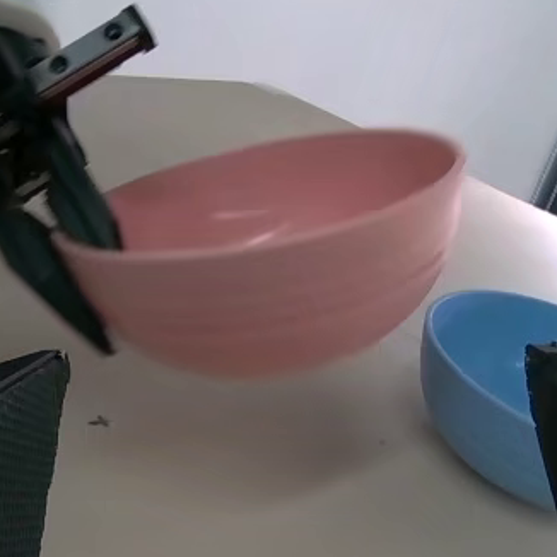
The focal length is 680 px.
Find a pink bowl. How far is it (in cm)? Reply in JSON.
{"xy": [274, 257], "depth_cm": 16.9}
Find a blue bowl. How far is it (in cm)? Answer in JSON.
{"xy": [479, 334], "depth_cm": 33.2}
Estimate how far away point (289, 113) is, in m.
0.761
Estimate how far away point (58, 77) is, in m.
0.214
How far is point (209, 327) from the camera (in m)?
0.184
